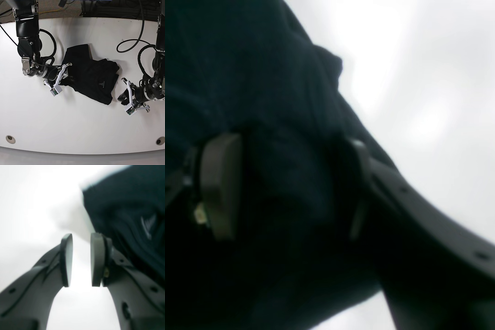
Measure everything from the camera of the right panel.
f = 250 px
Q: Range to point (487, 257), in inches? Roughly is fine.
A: The depth is 2 inches.
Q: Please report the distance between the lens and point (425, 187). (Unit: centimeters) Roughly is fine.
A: I'd estimate 15 centimeters.
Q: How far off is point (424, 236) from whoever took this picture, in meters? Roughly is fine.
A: It's roughly 0.07 meters from the lens.
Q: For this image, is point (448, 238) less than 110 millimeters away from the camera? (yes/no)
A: yes
